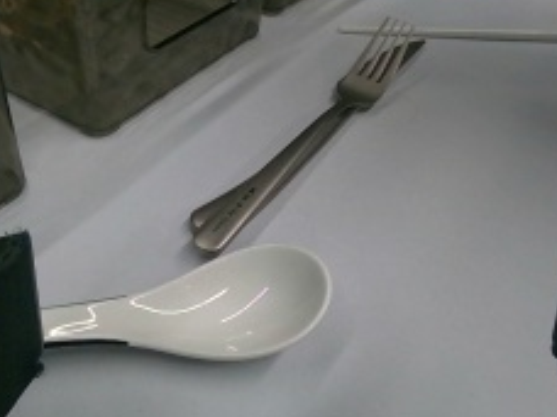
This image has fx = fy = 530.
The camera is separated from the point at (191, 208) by 22.6 centimetres.
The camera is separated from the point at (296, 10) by 37.6 centimetres.
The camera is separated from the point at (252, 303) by 19.6 centimetres.
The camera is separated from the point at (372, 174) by 25.9 centimetres.
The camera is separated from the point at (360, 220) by 23.5 centimetres.
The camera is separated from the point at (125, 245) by 20.7 centimetres.
